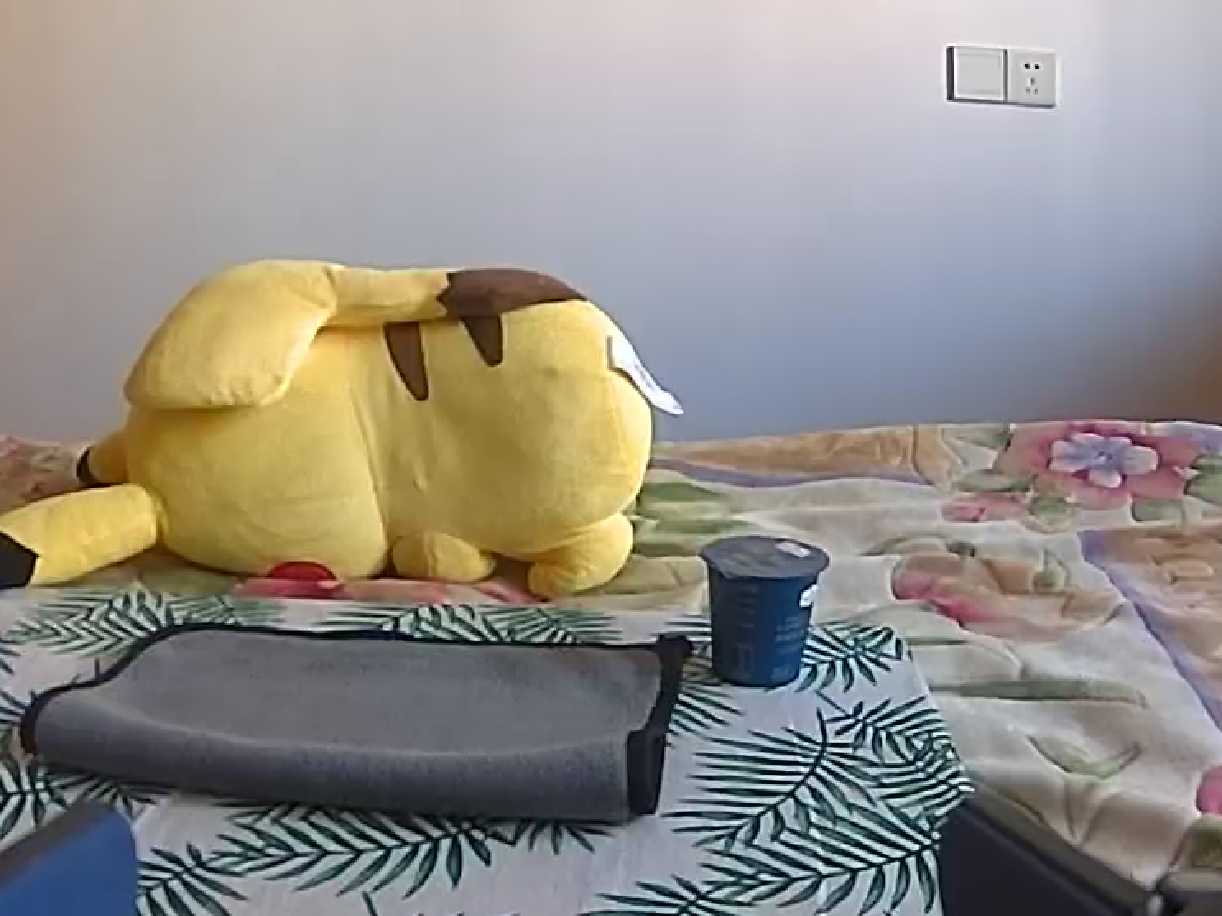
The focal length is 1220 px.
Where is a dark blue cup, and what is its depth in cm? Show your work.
Pixel: (765, 609)
Opposite edges: (709, 612), (813, 612)
Size in the image = 813 - 709 = 104 px
Physical size ≈ 5.4 cm
Distance from the camera = focal length * physical size / size in the image = 1220 * 5.4 / 104 = 63.3 cm
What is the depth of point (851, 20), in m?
1.649
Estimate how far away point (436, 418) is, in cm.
83.2
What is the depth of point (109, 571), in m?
0.807
